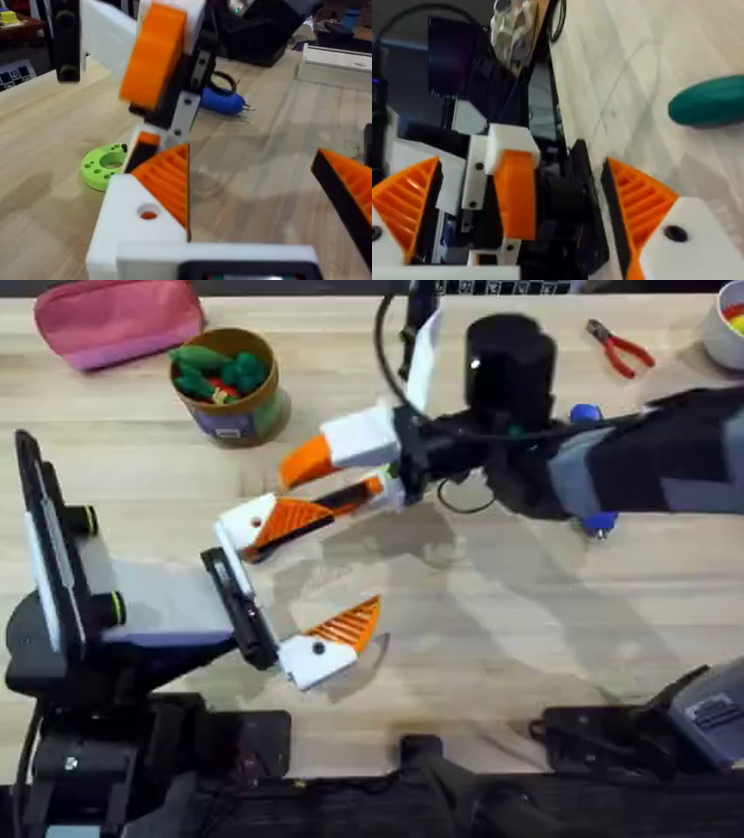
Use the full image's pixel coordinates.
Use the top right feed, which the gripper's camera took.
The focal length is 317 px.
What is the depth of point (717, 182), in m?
0.254
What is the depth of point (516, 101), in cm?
93.8
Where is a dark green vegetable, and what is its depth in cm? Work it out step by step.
Pixel: (724, 99)
Opposite edges: (721, 77), (729, 123)
Span in pixels = √((729 - 721)² + (123 - 77)²) = 47 px
True span ≈ 3.5 cm
Distance from the camera = focal length × true span / span in pixels = 317 × 3.5 / 47 = 23.6 cm
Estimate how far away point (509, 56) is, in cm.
134.4
